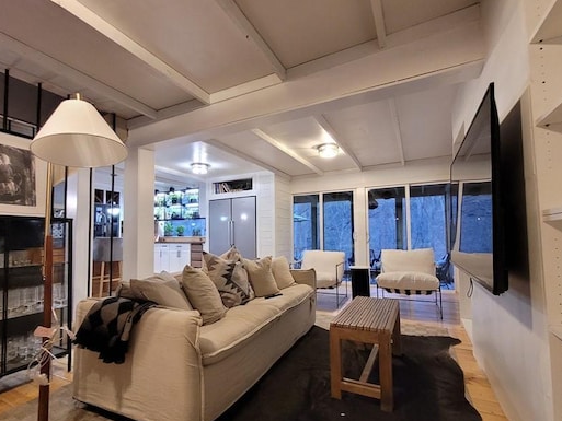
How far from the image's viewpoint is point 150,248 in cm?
329

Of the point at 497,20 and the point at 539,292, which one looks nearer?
the point at 539,292

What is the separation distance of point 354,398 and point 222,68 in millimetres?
2681

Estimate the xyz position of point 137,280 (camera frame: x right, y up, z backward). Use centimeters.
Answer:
(-91, -45, -175)

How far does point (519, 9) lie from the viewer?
1.31 m

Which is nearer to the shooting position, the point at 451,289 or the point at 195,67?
the point at 195,67

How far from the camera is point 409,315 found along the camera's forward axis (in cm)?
385

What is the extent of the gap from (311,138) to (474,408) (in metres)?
3.43

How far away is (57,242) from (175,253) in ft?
12.1

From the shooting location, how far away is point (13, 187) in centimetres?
221

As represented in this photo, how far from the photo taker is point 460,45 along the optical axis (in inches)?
78.1

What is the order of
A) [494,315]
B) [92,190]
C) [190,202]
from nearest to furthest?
1. [494,315]
2. [92,190]
3. [190,202]

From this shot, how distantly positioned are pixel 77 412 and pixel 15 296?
3.87 feet

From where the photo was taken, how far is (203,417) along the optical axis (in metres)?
1.42

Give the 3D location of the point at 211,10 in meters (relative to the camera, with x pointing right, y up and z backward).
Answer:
(-0.44, 1.25, -1.86)

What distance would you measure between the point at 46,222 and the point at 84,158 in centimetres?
40

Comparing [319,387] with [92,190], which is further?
[92,190]

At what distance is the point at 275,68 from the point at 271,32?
13.0 inches

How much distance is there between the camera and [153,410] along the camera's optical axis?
1.44m

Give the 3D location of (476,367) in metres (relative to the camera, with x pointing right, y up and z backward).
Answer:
(1.55, -1.27, -2.27)

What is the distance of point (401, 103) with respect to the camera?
3.26 metres

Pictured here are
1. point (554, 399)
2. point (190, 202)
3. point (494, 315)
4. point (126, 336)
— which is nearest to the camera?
point (554, 399)

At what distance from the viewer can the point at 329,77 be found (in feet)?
7.80
